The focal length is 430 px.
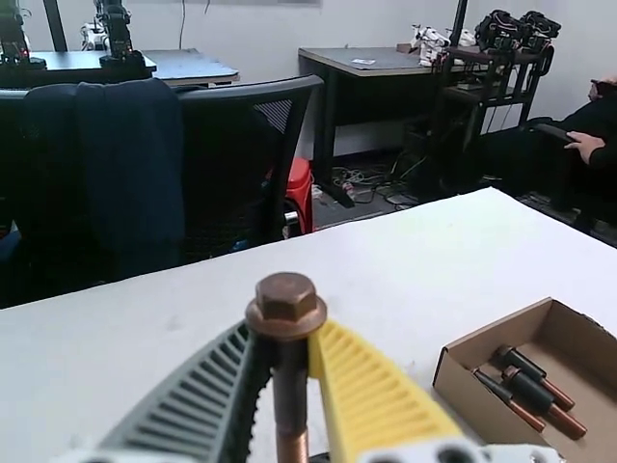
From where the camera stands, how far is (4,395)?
15.92 inches

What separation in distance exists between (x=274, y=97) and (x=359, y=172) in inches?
85.79

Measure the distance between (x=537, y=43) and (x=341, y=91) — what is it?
1.07 metres

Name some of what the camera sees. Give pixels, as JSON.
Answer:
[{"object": "upright copper hex-head bolt", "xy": [286, 300]}]

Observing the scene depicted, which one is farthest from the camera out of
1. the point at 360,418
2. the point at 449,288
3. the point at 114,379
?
the point at 449,288

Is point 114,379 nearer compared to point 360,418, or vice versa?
point 360,418

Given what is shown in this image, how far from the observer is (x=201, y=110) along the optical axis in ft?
2.25

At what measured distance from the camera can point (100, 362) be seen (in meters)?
0.45

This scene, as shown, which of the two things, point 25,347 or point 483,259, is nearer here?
point 25,347

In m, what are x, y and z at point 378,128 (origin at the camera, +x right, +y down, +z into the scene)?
(0.475, -0.731, 3.026)

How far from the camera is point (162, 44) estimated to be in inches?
98.34

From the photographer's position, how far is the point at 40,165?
0.67m

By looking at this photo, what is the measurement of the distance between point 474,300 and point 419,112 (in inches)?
101.82

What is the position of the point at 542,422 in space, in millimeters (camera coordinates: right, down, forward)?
(221, 180, 416)

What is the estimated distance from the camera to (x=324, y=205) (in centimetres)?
247.8

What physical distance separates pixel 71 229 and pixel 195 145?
0.26 metres

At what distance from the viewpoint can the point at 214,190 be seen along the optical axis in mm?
823

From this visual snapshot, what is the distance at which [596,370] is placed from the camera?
47.9cm
